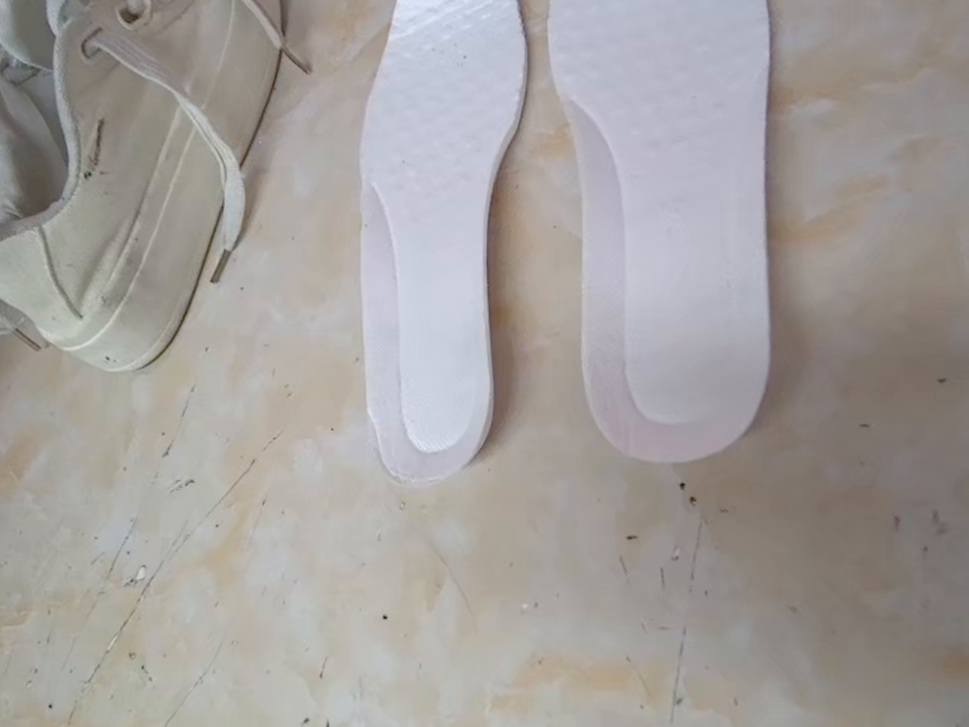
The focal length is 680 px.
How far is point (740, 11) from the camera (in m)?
0.251
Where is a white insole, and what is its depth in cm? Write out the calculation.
Pixel: (662, 31)
Opposite edges: (580, 172), (764, 158)
Size in the image = √((764 - 580)² + (172 - 158)²) = 185 px
Real size ≈ 6.8 cm
Depth = focal length × real size / size in the image = 680 × 6.8 / 185 = 25.0 cm
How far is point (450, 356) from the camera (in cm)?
27.3
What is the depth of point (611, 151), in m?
0.264
